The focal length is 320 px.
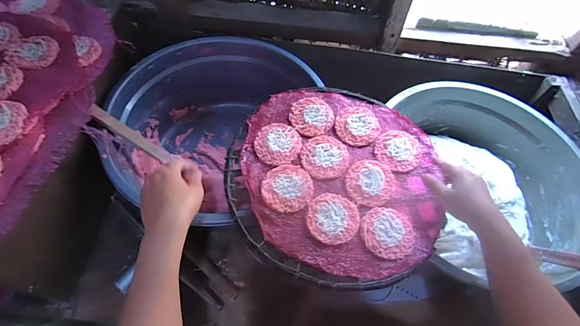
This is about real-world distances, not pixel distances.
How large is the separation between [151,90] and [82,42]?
155 millimetres

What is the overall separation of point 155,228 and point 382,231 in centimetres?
31.0

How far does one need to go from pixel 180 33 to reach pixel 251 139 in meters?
0.39

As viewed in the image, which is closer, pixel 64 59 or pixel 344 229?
pixel 344 229

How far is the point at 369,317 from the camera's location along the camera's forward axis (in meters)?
0.58

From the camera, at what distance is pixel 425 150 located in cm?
55.1

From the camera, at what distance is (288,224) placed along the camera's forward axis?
1.559ft

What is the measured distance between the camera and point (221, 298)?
57.8cm

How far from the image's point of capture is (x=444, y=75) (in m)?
0.76

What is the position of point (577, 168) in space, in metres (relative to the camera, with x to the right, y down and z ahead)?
(0.533, 0.010, 0.587)

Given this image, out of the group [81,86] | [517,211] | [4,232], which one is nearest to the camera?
[4,232]

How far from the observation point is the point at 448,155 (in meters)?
0.69

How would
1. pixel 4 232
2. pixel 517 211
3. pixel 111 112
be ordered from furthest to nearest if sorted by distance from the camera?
pixel 517 211, pixel 111 112, pixel 4 232

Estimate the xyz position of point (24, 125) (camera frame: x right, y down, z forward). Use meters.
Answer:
(-0.364, -0.051, 0.434)

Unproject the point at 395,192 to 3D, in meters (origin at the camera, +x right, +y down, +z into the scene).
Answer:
(0.171, 0.048, 0.512)

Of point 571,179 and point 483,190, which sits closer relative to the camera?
point 483,190

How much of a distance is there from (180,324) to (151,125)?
1.535 ft

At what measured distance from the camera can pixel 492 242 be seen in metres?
0.41

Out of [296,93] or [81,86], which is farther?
[296,93]

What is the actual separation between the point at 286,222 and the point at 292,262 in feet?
0.20

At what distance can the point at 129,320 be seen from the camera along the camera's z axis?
318mm

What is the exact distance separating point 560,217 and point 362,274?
1.445 ft

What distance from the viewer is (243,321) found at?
1.851 ft
